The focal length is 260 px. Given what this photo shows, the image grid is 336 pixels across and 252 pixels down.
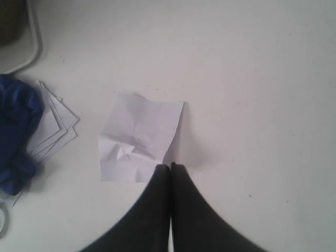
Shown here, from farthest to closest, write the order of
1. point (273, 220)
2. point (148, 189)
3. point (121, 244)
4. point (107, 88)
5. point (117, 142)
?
point (107, 88)
point (117, 142)
point (273, 220)
point (148, 189)
point (121, 244)

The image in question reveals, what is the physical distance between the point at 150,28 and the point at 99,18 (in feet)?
0.34

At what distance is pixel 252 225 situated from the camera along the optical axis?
313mm

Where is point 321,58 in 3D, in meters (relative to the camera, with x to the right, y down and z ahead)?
(0.209, -0.075, 0.353)

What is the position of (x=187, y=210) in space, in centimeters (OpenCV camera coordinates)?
(0.6, 2.9, 7.9)

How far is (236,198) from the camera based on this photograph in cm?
32.6

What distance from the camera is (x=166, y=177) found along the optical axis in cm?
10.1

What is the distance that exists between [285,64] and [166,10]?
0.693ft

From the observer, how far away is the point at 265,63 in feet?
1.21

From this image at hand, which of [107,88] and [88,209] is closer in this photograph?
[88,209]

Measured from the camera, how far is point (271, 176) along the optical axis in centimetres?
32.4

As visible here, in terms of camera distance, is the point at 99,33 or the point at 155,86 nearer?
the point at 155,86

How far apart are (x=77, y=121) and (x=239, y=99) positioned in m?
0.25

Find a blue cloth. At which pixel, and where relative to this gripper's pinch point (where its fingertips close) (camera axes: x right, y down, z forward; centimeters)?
[16, 131], offset (-23.6, -0.4, 28.8)

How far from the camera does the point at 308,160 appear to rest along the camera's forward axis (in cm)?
31.9

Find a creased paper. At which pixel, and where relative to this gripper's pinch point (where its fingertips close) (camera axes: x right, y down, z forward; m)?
(140,137), offset (-0.039, 0.002, 0.251)

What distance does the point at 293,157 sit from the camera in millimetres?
324

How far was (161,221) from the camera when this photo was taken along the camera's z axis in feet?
0.24

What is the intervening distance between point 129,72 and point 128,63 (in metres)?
0.02
